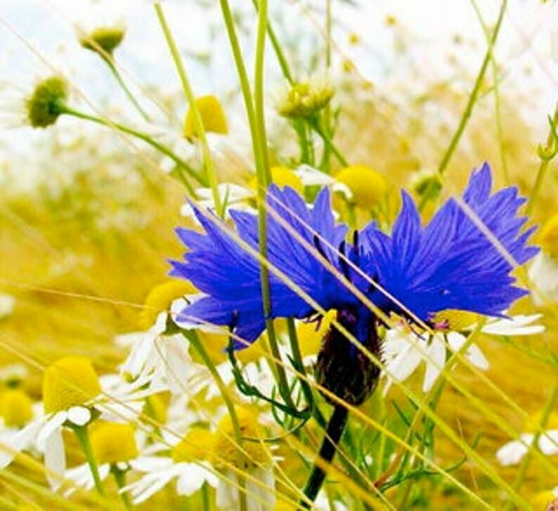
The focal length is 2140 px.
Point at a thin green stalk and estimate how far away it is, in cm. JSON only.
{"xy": [141, 137], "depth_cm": 32.0}
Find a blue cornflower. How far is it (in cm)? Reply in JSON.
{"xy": [362, 262], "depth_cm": 24.9}
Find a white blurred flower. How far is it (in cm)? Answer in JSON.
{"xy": [437, 348], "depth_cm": 30.7}
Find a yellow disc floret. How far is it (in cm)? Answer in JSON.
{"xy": [231, 446], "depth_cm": 30.1}
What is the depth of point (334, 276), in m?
0.25
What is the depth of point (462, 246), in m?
0.24
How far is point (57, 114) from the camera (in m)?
0.36
